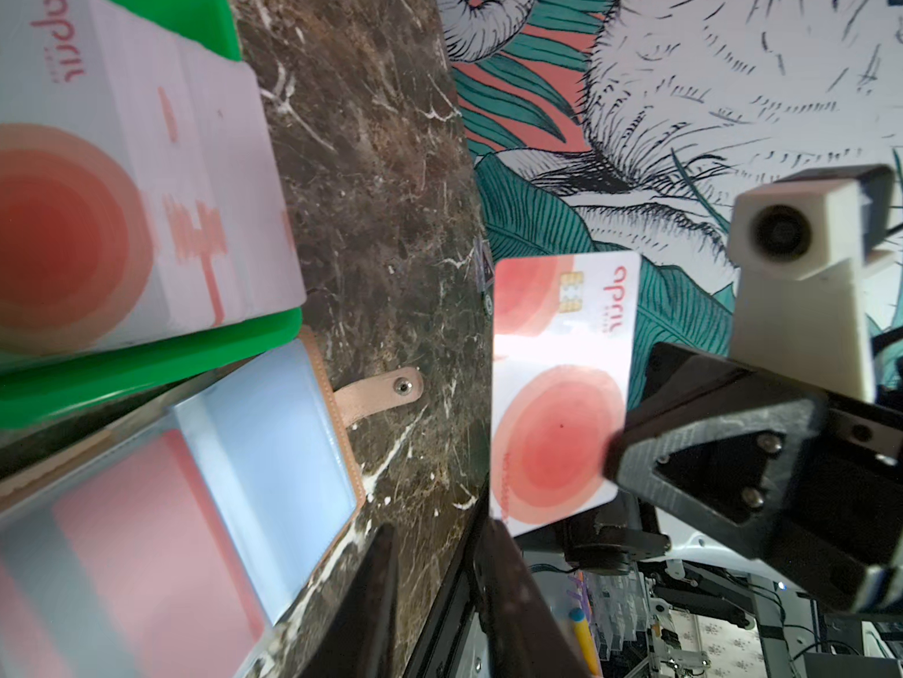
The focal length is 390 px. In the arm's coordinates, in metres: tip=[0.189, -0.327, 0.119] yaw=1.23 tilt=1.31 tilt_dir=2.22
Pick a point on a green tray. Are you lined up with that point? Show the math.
Green tray: pixel (15, 399)
Where the gripper would land if lowered vertically: (183, 538)
Gap right in the image ≈ -0.064 m
Gap up in the image ≈ 0.024 m
Image right, in the arm's axes = (cos(yaw), sin(yaw)) = (cos(1.23), sin(1.23)) = (0.334, 0.942)
Image up, in the arm's axes = (-sin(yaw), cos(yaw)) = (-0.942, 0.334)
Move = gap right × image right + gap up × image up = -0.064 × (0.334, 0.942) + 0.024 × (-0.942, 0.334) = (-0.044, -0.052) m
Target = tip + move = (0.189, -0.327) + (-0.044, -0.052) = (0.145, -0.379) m
Distance to move = √((-0.044)² + (-0.052)²) = 0.068 m
Lined up (within 0.02 m)? 0.068 ≥ 0.02, so no
